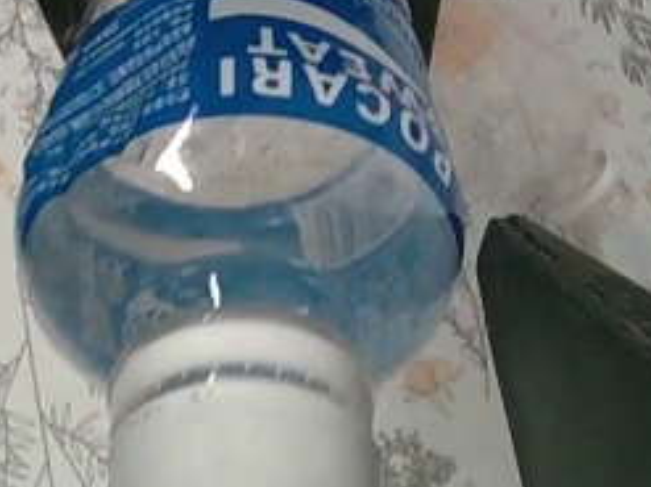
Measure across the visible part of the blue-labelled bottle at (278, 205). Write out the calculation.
Physical span ≈ 5.7 cm
Opposite edges: (27, 273), (450, 159)
Apparent span = √((450 − 27)² + (273 − 159)²) = 438 px
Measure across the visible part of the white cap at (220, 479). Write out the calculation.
Physical span ≈ 2.7 cm
Opposite edges: (109, 479), (378, 479)
Apparent span = 378 − 109 = 269 px
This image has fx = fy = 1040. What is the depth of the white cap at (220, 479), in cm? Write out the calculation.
Distance from the camera = focal length × physical span ÷ apparent span = 1040 × 2.7 ÷ 269 = 10.4 cm
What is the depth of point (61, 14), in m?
0.187
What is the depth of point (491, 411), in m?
0.375
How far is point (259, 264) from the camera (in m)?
0.121
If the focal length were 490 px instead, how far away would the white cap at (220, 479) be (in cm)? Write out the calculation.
Distance from the camera = focal length × physical span ÷ apparent span = 490 × 2.7 ÷ 269 = 4.9 cm
